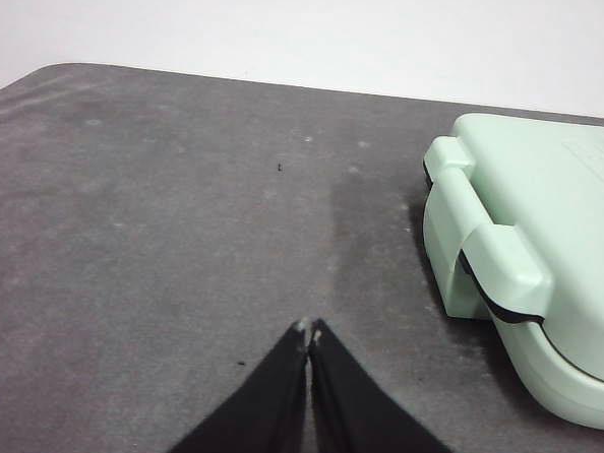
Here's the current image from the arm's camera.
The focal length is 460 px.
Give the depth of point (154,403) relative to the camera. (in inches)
9.1 inches

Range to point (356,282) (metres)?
0.322 metres

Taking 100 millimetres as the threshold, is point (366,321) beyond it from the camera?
yes

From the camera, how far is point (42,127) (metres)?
0.480 metres

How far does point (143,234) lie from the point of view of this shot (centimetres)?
34.5 centimetres

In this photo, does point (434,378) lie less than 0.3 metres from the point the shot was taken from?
yes

